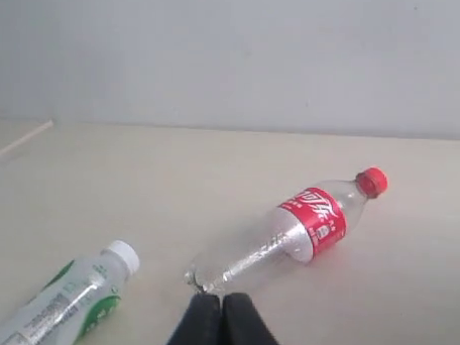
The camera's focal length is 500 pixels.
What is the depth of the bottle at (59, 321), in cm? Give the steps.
Physical size ~ 5.3 cm
Edges: (35, 297), (77, 338)
Size in pixels = sqrt((77 - 35)**2 + (338 - 297)**2) = 59 px
Distance = focal length * physical size / size in pixels = 500 * 5.3 / 59 = 44.9 cm
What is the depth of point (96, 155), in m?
0.86
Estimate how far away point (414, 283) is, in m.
0.45
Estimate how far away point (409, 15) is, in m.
0.59
